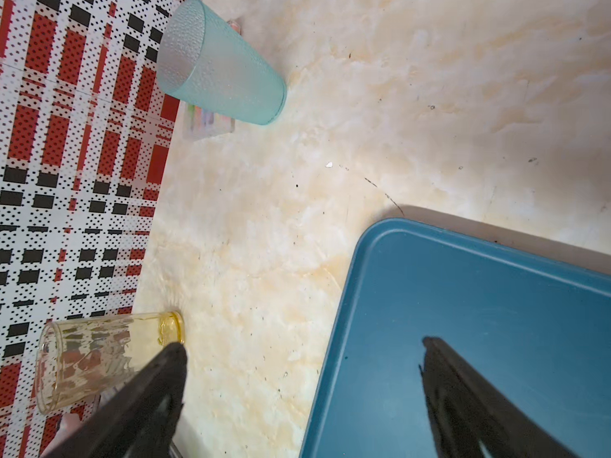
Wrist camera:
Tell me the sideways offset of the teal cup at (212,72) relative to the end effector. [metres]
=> 0.078 metres to the left, more or less.
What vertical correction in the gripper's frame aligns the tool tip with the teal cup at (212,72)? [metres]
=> Move the gripper 0.078 metres up.
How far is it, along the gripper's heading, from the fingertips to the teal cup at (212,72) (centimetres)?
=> About 19.8 centimetres, forward only.
